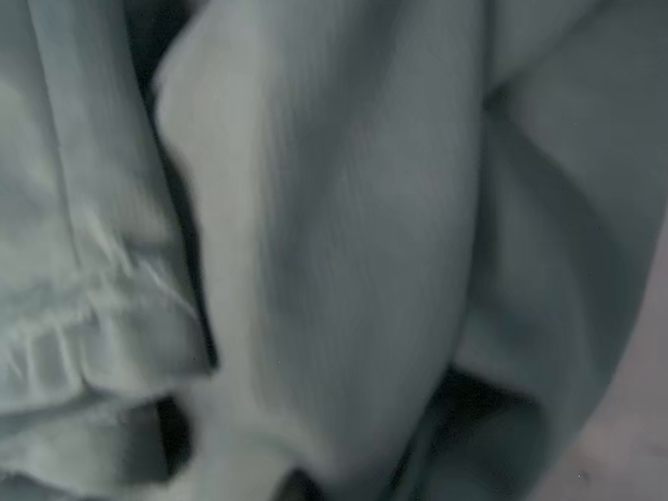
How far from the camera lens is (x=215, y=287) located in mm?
98

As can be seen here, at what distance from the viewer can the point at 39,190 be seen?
0.337ft

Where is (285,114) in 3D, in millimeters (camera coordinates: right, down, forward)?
(-8, -21, 82)

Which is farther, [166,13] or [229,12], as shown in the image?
[166,13]

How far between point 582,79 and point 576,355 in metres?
0.050

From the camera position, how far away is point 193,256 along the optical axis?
10.2cm

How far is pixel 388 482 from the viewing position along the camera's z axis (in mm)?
90

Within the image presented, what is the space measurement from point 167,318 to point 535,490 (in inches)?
3.18

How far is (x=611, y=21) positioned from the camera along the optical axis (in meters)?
0.092

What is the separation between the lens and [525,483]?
100mm

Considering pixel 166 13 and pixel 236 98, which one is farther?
pixel 166 13

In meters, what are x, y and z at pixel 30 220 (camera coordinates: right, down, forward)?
(-0.061, -0.006, 0.104)

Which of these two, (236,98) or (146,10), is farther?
(146,10)

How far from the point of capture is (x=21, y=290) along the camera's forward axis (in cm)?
10.6

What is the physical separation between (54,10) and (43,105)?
18 mm

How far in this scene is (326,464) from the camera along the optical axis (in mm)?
90

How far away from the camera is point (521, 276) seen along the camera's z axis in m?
0.095

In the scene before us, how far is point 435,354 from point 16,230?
8.6cm

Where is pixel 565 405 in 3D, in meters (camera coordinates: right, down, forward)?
(0.045, 0.028, 0.098)

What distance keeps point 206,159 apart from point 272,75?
0.022 meters
